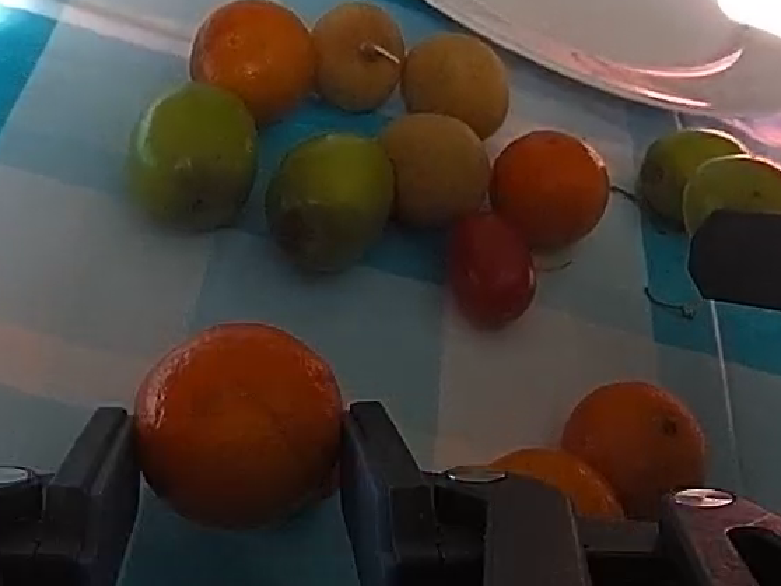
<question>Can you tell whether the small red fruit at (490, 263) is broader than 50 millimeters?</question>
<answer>No</answer>
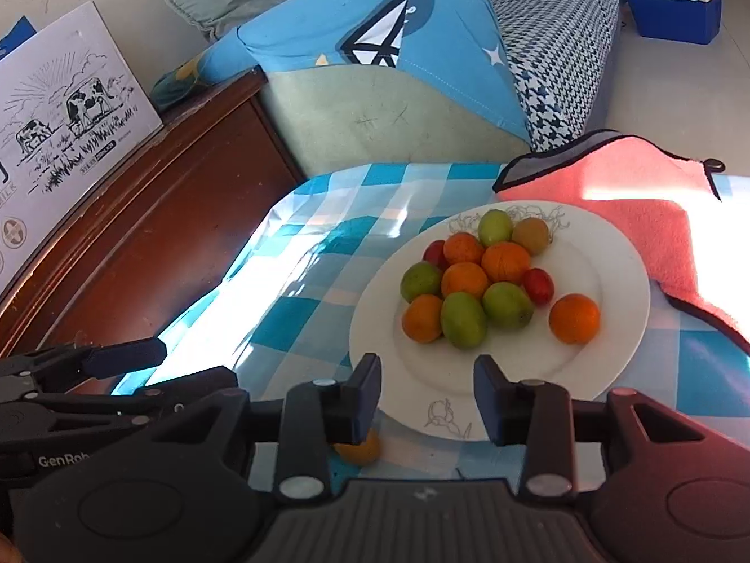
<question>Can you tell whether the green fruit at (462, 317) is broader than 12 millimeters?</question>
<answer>Yes</answer>
